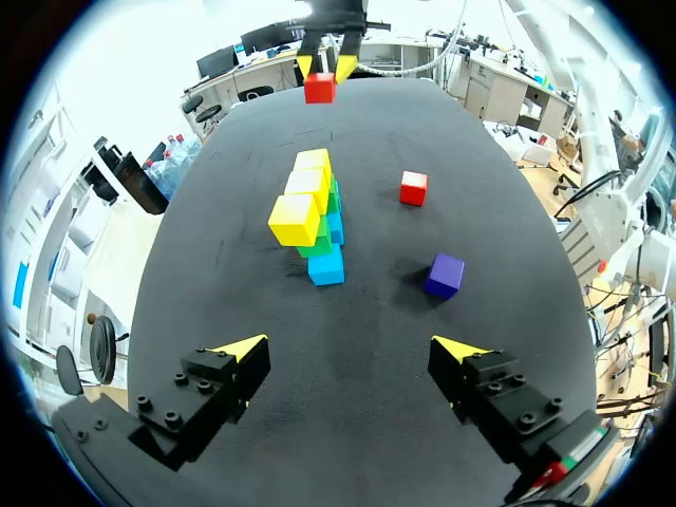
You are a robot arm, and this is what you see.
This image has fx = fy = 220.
estimated depth of the purple cube near (444, 273) ... 7.5 in
breadth of the loose red cube near (412, 187) ... 1.3 in
range the loose red cube near (412, 187) to the purple cube near (444, 273) ... 4.4 in
the loose red cube near (412, 187) camera distance ... 9.6 in
